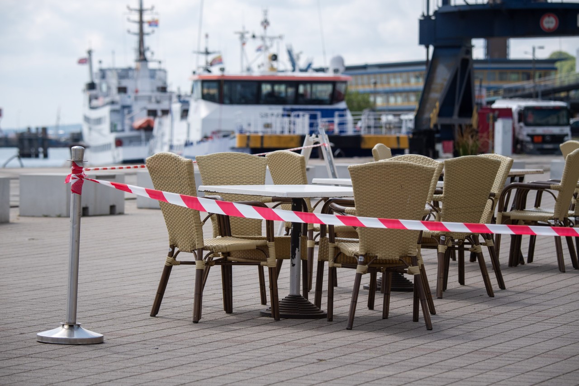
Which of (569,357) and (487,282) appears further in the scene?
(487,282)

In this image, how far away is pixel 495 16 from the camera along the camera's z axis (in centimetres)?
3709

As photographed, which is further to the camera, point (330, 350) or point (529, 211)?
point (529, 211)

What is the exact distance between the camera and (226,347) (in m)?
7.18

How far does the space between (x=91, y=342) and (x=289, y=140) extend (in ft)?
127

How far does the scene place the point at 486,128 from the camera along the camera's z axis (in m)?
61.0

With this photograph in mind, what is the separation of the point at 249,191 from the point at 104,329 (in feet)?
3.98

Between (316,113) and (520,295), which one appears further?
(316,113)

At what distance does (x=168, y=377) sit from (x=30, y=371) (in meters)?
0.68

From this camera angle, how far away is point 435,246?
32.5 ft

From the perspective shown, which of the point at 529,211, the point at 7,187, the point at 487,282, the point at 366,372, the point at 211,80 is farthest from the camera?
the point at 211,80

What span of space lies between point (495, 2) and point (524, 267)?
82.5ft

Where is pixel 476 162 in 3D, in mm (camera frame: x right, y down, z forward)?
(1345, -218, 9556)

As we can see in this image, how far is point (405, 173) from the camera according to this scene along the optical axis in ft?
25.4

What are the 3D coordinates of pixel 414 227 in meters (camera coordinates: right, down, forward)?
(0.70, 0.20, 7.46)

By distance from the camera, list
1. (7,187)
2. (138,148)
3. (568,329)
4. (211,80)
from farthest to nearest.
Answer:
(138,148)
(211,80)
(7,187)
(568,329)

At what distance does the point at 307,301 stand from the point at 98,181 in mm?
1651

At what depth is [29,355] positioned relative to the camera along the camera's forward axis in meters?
6.84

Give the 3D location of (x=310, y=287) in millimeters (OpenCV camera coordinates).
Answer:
(167, 731, 10306)

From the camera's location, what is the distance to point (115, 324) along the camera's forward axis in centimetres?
812

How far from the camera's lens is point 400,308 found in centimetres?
910

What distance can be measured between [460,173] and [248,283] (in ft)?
7.18

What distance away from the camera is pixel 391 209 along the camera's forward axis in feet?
25.7
